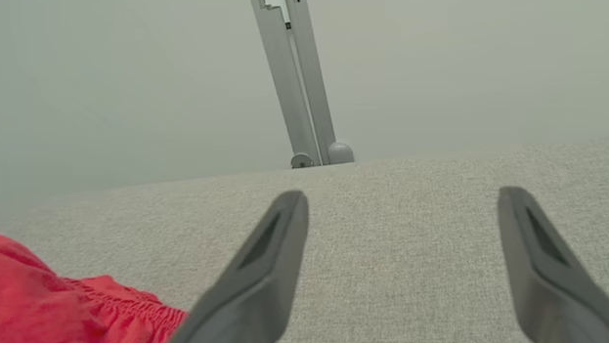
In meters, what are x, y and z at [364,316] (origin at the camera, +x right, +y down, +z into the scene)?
(0.034, 0.080, 0.265)

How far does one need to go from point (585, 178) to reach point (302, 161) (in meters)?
0.51

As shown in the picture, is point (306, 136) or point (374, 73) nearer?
point (374, 73)

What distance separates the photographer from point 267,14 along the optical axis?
0.70 metres

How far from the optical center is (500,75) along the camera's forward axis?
26.56 inches

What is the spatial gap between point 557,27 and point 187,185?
528 millimetres

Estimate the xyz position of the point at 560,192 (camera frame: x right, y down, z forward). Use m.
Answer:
(0.186, 0.016, 0.326)

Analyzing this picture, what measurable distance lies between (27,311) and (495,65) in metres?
0.64

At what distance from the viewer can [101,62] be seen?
2.558 feet

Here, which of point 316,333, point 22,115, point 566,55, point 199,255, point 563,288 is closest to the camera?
point 563,288

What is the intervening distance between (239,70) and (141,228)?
38.8 centimetres

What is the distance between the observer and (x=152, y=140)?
32.69 inches

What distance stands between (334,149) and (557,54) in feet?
1.21

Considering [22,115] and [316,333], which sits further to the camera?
[22,115]

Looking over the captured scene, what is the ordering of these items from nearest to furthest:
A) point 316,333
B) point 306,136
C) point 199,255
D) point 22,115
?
1. point 316,333
2. point 199,255
3. point 306,136
4. point 22,115

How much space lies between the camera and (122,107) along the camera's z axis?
811 millimetres

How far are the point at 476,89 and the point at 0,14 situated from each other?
2.334 feet

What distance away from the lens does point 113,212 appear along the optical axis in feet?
1.50

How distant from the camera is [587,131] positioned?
0.68 m

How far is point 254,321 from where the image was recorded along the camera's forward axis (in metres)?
0.09

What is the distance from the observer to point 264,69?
29.00 inches

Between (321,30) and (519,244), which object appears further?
(321,30)

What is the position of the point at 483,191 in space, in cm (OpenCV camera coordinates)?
(13.6, 1.5, 35.1)
